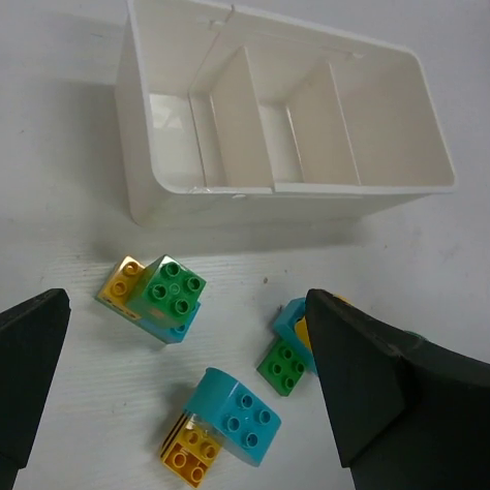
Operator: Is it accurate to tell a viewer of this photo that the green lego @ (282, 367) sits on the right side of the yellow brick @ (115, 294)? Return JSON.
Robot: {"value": "yes"}
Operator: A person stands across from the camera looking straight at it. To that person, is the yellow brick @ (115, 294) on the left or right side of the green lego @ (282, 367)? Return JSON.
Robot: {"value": "right"}
